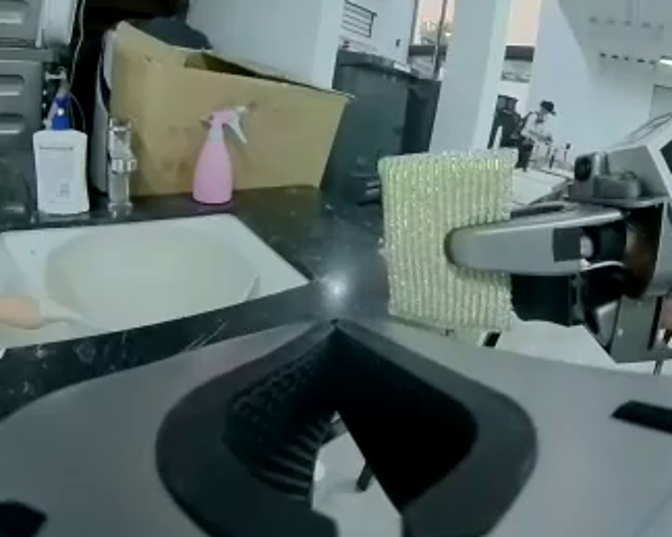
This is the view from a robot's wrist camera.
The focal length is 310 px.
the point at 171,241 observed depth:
52.2 cm
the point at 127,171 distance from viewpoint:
41.7 cm
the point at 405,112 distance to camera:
147.8 cm
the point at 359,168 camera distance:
139.7 cm
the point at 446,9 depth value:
399.0 cm
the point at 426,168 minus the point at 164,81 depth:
-28.8 cm
